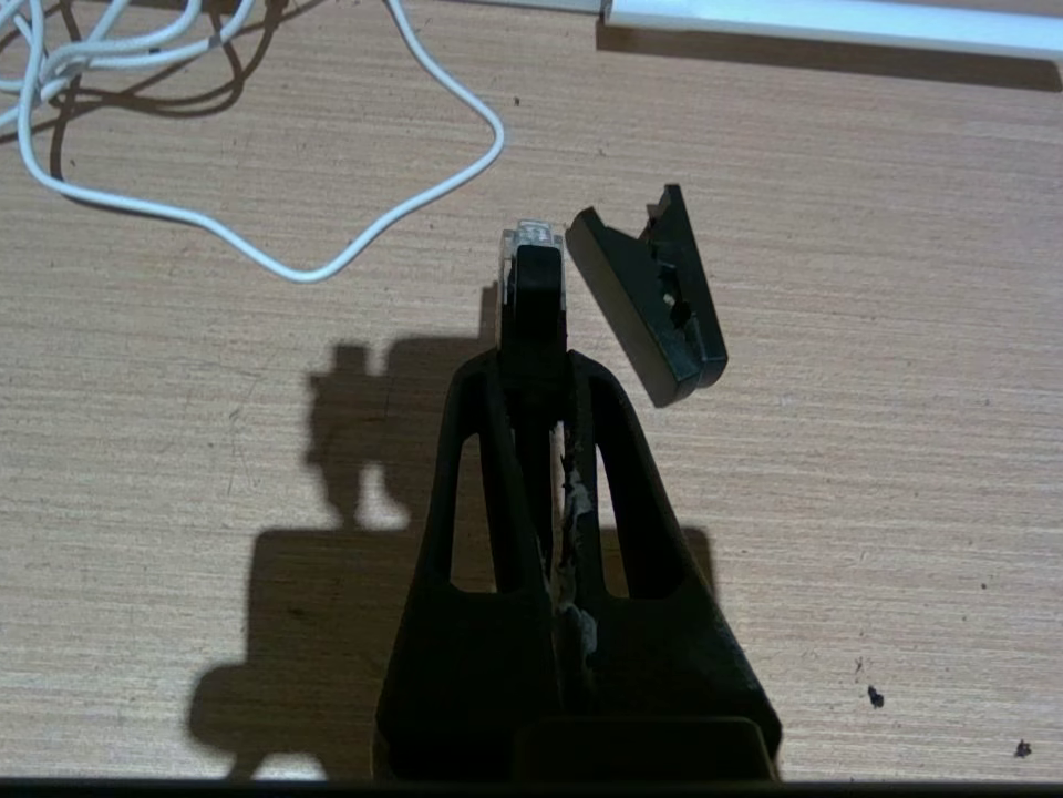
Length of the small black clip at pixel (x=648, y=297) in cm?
4.5
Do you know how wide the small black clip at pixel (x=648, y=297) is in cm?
2.8
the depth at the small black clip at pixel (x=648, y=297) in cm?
18.2
